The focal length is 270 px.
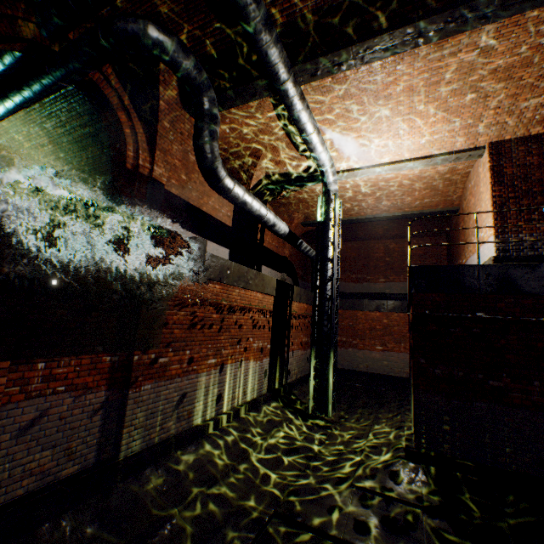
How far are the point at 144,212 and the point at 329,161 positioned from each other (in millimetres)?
6517

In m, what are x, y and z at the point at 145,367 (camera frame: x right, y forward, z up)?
(-2.50, 5.38, -1.89)

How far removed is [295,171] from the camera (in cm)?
1131

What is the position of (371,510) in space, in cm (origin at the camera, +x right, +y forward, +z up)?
(186, 511, -448)

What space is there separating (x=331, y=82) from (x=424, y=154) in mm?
4609

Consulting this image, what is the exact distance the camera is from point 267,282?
10.0 metres

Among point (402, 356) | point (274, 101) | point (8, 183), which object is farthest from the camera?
point (402, 356)

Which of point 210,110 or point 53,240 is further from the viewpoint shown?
point 210,110

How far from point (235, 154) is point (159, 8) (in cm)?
521

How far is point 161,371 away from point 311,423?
19.8 feet

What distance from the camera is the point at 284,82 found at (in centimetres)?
659

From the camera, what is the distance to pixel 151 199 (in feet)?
26.3

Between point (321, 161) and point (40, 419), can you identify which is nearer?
point (40, 419)

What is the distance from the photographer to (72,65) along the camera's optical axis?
6.13m

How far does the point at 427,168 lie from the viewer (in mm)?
10570

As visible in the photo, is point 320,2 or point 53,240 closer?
point 53,240

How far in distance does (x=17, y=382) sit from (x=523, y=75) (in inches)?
472

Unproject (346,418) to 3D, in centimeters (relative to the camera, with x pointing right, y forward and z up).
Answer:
(280, 1026, -553)

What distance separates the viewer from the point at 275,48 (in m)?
5.86

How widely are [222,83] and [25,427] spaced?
8.24 metres

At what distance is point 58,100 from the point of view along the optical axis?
8359 millimetres

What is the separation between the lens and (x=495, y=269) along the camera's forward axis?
20.2 ft

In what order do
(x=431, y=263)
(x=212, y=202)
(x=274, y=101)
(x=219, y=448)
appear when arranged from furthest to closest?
(x=431, y=263) → (x=212, y=202) → (x=274, y=101) → (x=219, y=448)
